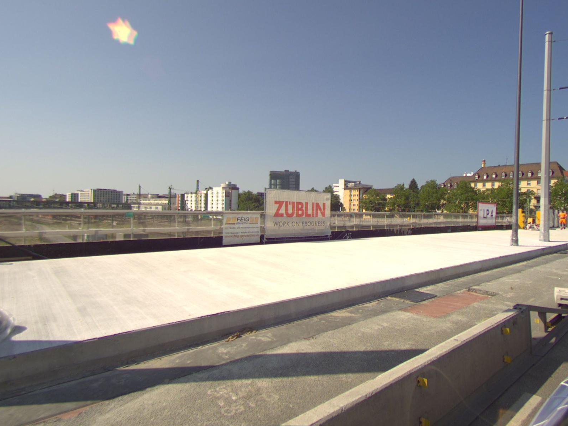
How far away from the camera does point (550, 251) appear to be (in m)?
13.7

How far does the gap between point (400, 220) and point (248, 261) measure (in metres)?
12.0

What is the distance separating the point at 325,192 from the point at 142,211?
725 centimetres

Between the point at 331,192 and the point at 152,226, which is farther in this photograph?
the point at 331,192

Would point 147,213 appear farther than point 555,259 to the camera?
No

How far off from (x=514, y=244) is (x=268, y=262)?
445 inches

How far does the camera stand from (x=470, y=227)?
76.5 feet

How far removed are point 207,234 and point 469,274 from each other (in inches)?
296

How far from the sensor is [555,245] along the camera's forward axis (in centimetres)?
1439

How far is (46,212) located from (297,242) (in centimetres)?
730

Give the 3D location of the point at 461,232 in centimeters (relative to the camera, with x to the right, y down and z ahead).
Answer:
(995, 105, 1960)

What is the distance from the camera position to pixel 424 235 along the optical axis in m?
16.6

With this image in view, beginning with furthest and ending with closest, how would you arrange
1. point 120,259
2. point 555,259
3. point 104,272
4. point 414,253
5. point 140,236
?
point 555,259 > point 414,253 > point 140,236 > point 120,259 > point 104,272

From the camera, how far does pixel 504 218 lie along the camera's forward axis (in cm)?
2758

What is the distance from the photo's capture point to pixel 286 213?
13.0 meters

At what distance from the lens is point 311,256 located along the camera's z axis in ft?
30.5

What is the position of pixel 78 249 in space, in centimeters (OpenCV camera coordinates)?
(-512, 88, 889)

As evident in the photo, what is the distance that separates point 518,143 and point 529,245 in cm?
392

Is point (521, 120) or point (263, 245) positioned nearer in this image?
point (263, 245)

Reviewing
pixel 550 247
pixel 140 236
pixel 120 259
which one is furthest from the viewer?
pixel 550 247

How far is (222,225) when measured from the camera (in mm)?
11477

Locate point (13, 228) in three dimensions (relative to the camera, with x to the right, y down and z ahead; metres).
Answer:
(-6.09, 0.34, 8.03)

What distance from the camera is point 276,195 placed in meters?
12.8
